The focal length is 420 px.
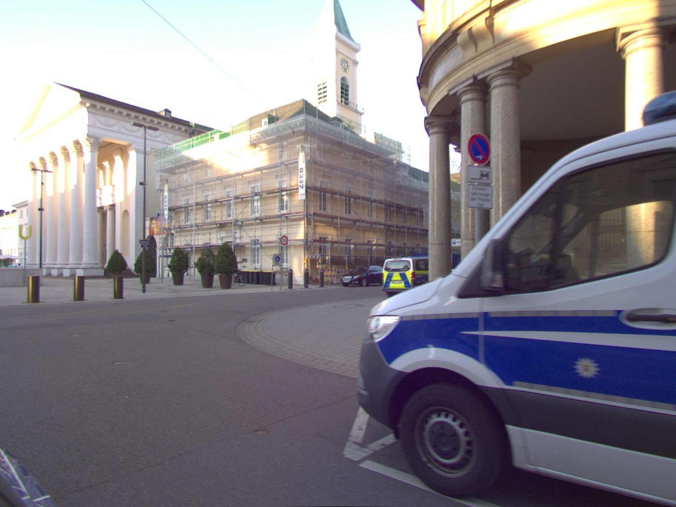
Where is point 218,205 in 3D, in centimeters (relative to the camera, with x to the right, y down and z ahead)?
(-1126, -434, 3982)

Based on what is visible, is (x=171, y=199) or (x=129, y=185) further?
(x=129, y=185)

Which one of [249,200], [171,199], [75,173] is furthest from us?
[75,173]

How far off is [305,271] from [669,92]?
83.7ft

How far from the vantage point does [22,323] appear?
1094 cm

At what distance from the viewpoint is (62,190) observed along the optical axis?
50790 mm

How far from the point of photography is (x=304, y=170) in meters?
31.5

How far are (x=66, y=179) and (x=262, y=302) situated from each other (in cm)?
4550

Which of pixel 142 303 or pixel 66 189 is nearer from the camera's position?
pixel 142 303

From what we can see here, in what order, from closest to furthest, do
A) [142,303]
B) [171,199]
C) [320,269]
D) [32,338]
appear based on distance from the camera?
[32,338]
[142,303]
[320,269]
[171,199]

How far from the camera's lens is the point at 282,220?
34.1 meters

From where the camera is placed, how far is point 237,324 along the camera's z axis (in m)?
11.7

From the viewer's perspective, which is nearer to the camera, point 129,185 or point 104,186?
point 129,185

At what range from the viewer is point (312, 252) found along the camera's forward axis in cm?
3185

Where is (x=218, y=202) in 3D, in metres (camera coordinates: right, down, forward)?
(-10.82, -4.52, 38.16)

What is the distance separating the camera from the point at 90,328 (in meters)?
10.4

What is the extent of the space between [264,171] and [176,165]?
14670mm

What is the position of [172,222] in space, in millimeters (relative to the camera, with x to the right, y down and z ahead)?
(-18176, -3359, 46290)

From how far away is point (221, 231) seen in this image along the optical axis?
38887 millimetres

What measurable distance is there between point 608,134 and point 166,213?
151 feet

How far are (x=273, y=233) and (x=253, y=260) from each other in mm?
3581

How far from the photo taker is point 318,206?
3396cm

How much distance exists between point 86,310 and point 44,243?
168 feet
